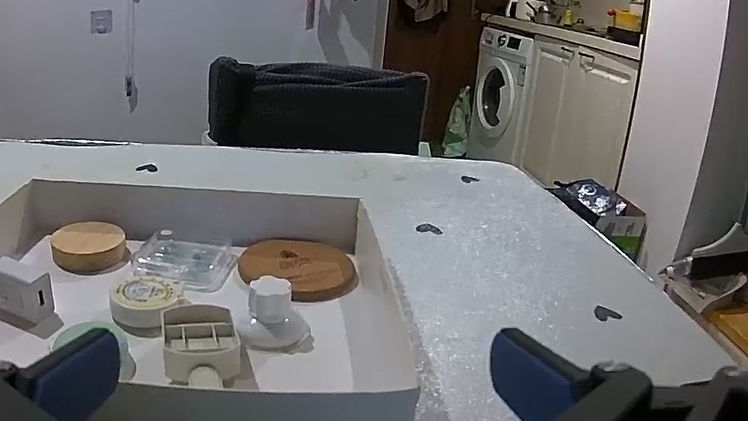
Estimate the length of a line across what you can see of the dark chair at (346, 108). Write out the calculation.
Physical span ~ 37.0 cm
Edges: (207, 100), (425, 114)
Apparent span = sqrt((425 - 207)**2 + (114 - 100)**2) = 218 px
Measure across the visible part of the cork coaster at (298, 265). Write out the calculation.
Physical span ~ 9.8 cm
Edges: (237, 266), (357, 274)
Apparent span = sqrt((357 - 237)**2 + (274 - 266)**2) = 120 px
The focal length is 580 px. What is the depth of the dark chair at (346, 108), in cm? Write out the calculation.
Distance = focal length * physical span / apparent span = 580 * 37.0 / 218 = 98.4 cm
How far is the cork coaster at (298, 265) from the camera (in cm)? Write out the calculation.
Distance = focal length * physical span / apparent span = 580 * 9.8 / 120 = 47.4 cm
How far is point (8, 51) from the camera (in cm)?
127.8
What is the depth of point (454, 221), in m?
0.615
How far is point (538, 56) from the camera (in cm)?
258.6
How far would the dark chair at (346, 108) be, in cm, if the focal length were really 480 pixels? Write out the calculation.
Distance = focal length * physical span / apparent span = 480 * 37.0 / 218 = 81.5 cm
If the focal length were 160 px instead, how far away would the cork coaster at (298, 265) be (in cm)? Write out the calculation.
Distance = focal length * physical span / apparent span = 160 * 9.8 / 120 = 13.1 cm
